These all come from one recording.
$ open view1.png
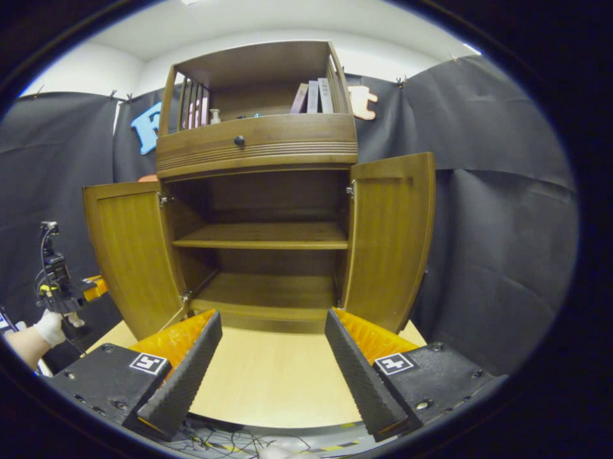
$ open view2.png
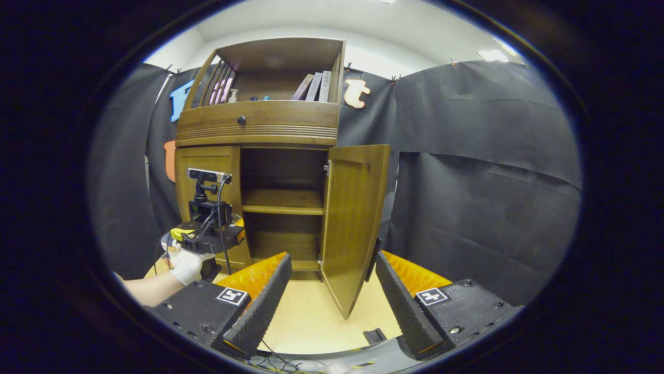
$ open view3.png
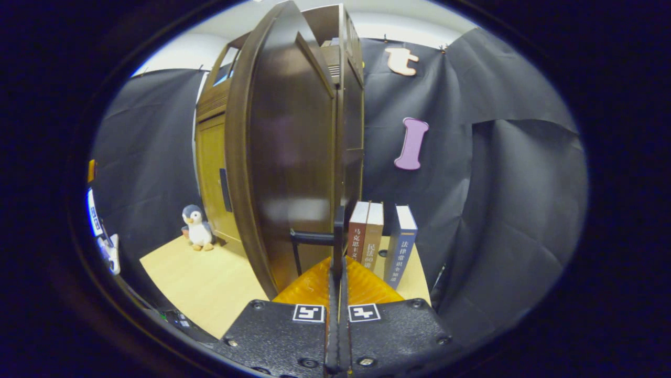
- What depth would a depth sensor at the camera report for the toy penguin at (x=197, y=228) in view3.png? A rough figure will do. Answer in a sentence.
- The depth of the toy penguin at (x=197, y=228) in view3.png is 535 mm.
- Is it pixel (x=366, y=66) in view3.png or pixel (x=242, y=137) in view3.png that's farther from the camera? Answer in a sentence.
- Between pixel (x=242, y=137) in view3.png and pixel (x=366, y=66) in view3.png, the one that lies farther from the camera is pixel (x=366, y=66) in view3.png.
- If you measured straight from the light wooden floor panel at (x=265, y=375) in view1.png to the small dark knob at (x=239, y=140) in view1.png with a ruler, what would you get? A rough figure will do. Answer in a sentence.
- A string stretched from the light wooden floor panel at (x=265, y=375) in view1.png to the small dark knob at (x=239, y=140) in view1.png would measure 712 mm.
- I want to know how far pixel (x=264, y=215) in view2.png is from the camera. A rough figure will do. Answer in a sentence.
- Seen from the camera, pixel (x=264, y=215) in view2.png lies at a depth of 832 mm.
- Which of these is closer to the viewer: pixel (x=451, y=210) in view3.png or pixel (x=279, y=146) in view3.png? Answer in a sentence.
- Checking pixel (x=451, y=210) in view3.png against pixel (x=279, y=146) in view3.png, the one with less depth is pixel (x=279, y=146) in view3.png.
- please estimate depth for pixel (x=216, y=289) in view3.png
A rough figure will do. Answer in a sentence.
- From the lens, pixel (x=216, y=289) in view3.png is about 359 mm away.
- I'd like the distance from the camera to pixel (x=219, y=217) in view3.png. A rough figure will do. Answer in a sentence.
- Pixel (x=219, y=217) in view3.png has a depth from the camera of 508 mm.
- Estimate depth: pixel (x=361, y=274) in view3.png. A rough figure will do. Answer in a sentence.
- The distance from the camera to pixel (x=361, y=274) in view3.png comes out to 110 mm.
